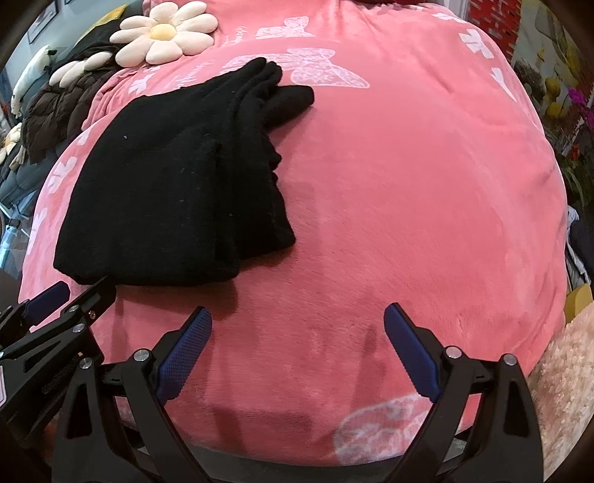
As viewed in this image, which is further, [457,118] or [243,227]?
[457,118]

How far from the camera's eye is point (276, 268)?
135 millimetres

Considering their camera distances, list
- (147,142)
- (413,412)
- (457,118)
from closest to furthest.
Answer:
(413,412), (147,142), (457,118)

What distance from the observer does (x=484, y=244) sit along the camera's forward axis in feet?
0.462

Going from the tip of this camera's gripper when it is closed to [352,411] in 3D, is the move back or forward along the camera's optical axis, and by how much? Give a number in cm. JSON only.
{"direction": "back", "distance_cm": 2.9}

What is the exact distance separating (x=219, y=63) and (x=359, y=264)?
1.518 feet

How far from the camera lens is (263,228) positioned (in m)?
0.123

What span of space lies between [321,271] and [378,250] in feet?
0.127

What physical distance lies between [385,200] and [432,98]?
302 mm

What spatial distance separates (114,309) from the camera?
0.419ft

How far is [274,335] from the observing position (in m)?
0.121

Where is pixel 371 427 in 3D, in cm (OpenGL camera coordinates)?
(4.3, -10.6, -9.5)

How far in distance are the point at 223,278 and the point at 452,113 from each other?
395 millimetres

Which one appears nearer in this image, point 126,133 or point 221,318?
point 221,318

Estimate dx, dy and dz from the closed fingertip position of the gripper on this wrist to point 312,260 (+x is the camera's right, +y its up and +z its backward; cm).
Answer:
(0.8, 2.6, -0.7)

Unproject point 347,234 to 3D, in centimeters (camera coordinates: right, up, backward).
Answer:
(3.2, 0.5, -14.1)

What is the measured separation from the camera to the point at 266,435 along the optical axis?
95 mm

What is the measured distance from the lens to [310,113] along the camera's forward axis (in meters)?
0.199

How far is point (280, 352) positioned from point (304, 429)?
0.049 m

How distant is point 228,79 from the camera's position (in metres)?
0.170

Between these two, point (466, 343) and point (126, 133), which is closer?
point (466, 343)

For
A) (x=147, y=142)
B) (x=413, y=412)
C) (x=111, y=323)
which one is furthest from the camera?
(x=147, y=142)

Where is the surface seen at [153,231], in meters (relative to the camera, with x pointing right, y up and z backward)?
(-0.080, 0.006, -0.111)

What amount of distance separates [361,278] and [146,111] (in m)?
0.249

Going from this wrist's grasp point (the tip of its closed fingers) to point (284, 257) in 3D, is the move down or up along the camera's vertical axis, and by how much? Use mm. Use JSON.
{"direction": "up", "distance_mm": 28}

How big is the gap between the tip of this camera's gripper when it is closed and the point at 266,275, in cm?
2.6

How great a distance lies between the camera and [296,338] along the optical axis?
0.120 metres
